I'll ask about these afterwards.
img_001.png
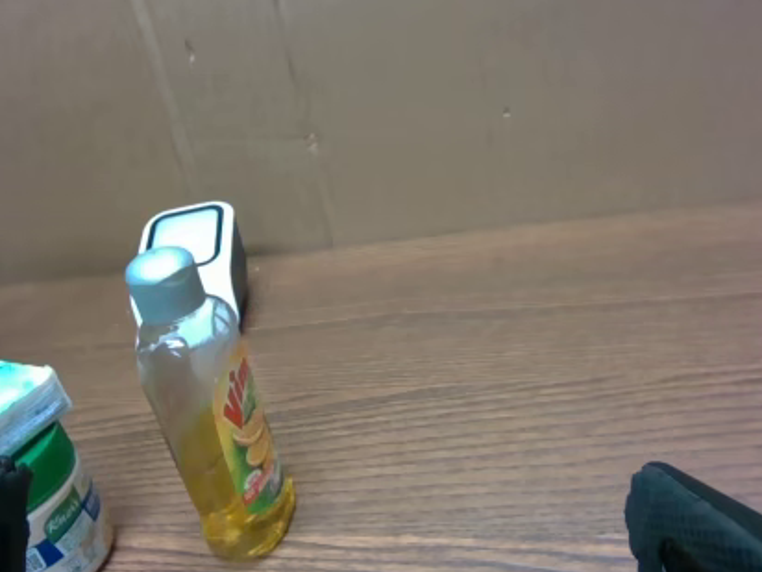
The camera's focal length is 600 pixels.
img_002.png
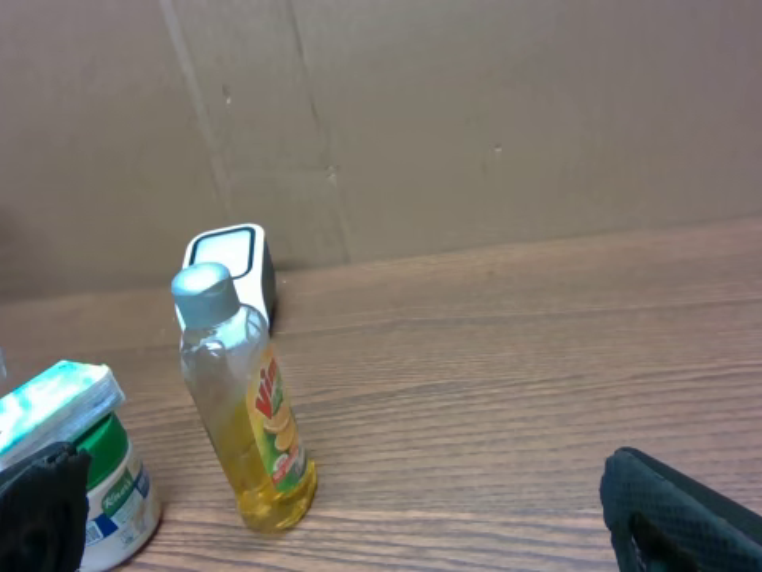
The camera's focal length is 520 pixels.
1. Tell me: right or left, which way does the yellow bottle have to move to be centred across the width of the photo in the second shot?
right
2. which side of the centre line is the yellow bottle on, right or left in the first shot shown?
left
